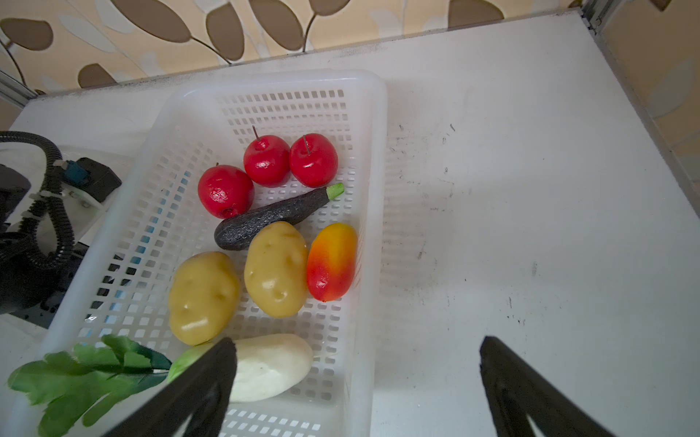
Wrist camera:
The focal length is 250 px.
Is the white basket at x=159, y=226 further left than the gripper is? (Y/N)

Y

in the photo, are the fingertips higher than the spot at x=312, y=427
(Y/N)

Y

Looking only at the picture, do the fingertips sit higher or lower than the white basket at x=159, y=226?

lower

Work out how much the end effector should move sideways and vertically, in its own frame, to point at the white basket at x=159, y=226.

21.5 centimeters to the left / 4.5 centimeters down

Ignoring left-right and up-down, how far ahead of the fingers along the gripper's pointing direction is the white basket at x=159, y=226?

17.2 centimeters

